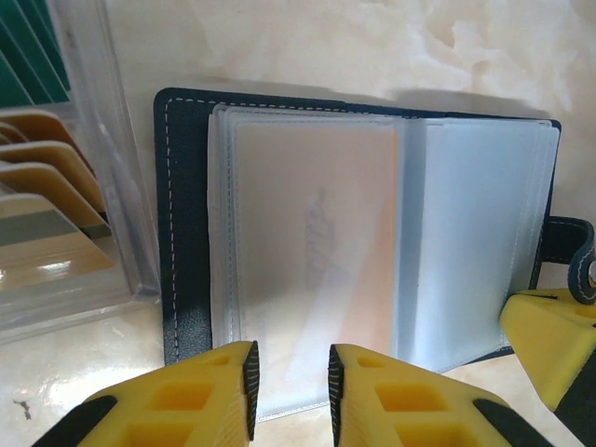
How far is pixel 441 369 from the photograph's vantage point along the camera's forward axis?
144 mm

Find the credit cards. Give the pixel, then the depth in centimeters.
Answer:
(42, 182), 5.5 centimeters

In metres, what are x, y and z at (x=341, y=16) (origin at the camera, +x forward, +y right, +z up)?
(0.119, 0.016, 0.069)

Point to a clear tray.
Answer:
(102,186)

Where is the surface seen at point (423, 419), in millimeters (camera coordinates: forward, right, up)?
(58, 21, -31)

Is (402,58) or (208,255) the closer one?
(208,255)

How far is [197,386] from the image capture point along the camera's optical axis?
7.1cm

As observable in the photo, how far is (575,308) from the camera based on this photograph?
132mm

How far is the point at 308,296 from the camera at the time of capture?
0.118 meters

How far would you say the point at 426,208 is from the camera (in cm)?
12.8

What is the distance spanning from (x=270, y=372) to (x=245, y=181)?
0.203ft

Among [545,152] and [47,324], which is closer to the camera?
[47,324]

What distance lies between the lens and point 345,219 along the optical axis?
118mm

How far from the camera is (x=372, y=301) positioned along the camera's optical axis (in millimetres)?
127

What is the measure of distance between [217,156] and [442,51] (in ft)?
0.309

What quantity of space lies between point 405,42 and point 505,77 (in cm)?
4.9

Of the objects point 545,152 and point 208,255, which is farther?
point 545,152

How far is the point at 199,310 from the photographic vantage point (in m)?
0.111

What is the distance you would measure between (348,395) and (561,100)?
163mm
